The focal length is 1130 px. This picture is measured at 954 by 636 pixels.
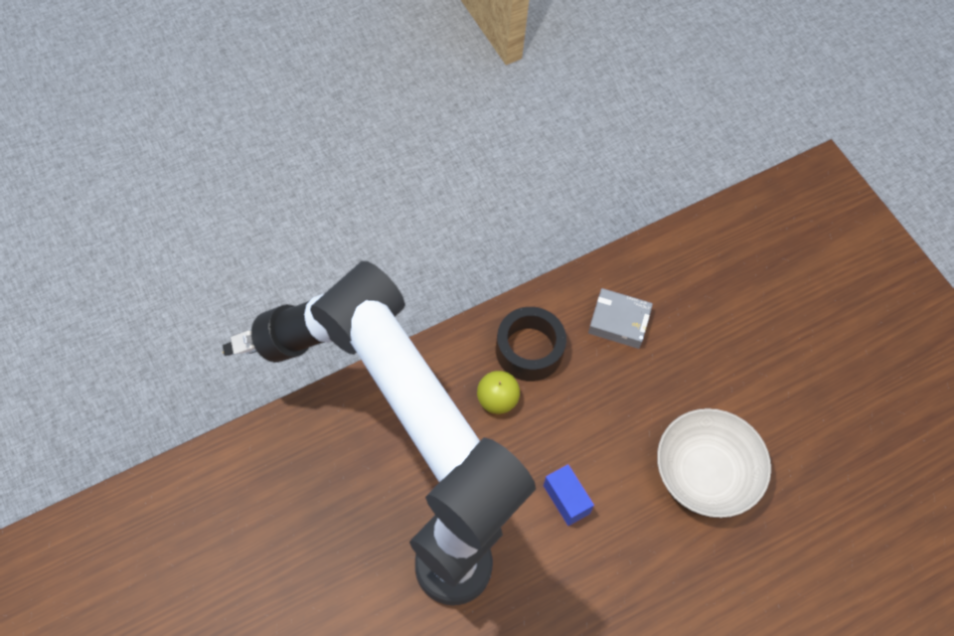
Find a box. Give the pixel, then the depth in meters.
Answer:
(620, 318), 1.793 meters

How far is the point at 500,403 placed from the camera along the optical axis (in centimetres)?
169.7

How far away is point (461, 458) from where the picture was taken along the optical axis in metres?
1.260

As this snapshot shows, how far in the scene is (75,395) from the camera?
2.694 meters

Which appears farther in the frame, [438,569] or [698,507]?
[698,507]

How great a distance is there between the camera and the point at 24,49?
10.324ft

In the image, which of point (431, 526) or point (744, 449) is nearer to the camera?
point (431, 526)

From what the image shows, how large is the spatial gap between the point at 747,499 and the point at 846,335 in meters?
0.348

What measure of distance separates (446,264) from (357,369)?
3.795 ft

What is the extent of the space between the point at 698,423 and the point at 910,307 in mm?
435

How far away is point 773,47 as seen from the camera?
3265mm

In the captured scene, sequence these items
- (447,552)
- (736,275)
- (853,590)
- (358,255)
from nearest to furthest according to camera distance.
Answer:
(447,552)
(853,590)
(736,275)
(358,255)

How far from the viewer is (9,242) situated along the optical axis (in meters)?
2.871

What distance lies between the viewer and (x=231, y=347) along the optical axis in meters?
1.626

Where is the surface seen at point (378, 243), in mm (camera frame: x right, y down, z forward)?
(-254, -190, 2915)

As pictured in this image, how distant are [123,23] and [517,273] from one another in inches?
53.13

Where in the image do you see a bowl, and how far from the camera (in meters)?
[714, 462], 1.717 meters

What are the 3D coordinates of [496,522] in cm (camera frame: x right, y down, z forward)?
(2.1, 22.1, 123.1)

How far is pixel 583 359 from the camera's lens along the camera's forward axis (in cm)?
178.9
